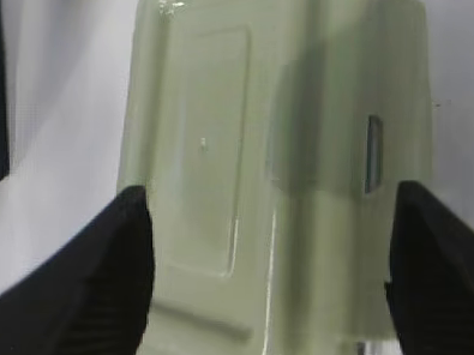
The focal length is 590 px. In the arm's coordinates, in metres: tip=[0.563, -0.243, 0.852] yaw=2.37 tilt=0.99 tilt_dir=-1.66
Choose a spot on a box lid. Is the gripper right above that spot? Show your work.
Box lid: at (270, 182)
Spot straight below the gripper: (334, 228)
Offset right in the picture ≈ -0.016 m
Offset up in the picture ≈ 0.012 m
Picture right, in the arm's axes = (cos(yaw), sin(yaw)) = (cos(2.37), sin(2.37)) = (-0.717, 0.697)
Picture up, in the arm's axes = (-sin(yaw), cos(yaw)) = (-0.697, -0.717)
Move = offset right * picture right + offset up * picture up = -0.016 * (-0.717, 0.697) + 0.012 * (-0.697, -0.717) = (0.003, -0.020) m
New position = tip + move = (0.563, -0.243) + (0.003, -0.020) = (0.566, -0.263) m
Distance to move = sqrt(0.003^2 + (-0.020)^2) = 0.02022 m
Lined up (within 0.02 m)? 0.02022 >= 0.02, so no
